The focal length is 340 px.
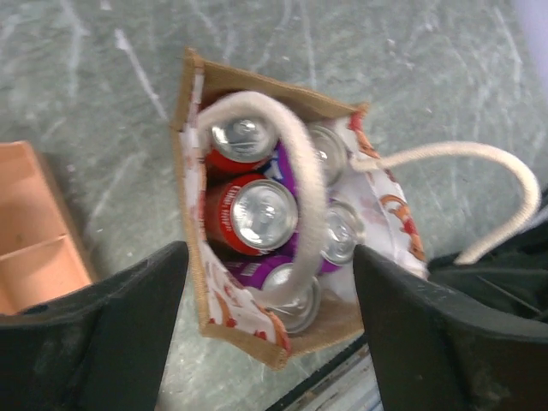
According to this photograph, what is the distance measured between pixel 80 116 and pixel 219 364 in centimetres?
28.6

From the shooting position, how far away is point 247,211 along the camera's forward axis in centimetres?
25.2

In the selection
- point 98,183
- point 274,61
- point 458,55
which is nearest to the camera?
point 98,183

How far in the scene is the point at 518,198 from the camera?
1.761ft

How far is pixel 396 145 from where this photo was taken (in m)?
0.451

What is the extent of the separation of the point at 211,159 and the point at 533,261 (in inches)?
9.64

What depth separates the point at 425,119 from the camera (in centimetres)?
47.2

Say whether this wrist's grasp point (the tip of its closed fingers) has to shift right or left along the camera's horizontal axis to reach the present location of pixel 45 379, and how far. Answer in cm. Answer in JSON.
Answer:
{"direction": "left", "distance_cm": 4.2}

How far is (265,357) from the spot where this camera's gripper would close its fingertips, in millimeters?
91

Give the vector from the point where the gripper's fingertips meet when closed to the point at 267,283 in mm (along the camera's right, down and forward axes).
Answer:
(-5, 40, 108)

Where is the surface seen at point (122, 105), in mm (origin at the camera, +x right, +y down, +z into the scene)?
(-149, -101, 330)

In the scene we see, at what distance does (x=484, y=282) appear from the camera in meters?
0.259

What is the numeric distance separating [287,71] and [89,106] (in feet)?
0.715

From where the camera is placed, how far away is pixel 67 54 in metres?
0.314

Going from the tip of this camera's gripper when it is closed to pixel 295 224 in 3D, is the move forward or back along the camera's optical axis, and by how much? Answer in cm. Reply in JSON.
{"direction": "forward", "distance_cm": 11.8}

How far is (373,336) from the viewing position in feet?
0.385

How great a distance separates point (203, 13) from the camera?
0.362m

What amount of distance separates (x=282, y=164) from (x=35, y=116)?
0.231 meters

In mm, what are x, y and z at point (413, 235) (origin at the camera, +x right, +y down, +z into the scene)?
(119, 23, 282)

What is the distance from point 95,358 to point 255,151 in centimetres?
20.0

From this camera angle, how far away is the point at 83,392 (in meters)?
0.070

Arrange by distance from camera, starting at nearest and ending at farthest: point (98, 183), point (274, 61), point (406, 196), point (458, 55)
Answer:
point (98, 183) < point (274, 61) < point (406, 196) < point (458, 55)

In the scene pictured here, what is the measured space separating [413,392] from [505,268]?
20.9 centimetres

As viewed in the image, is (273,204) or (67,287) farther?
(67,287)

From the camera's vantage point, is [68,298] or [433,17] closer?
[68,298]

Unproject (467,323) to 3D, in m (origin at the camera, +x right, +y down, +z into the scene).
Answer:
(0.040, 0.024, 0.069)

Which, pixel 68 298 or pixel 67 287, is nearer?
pixel 68 298
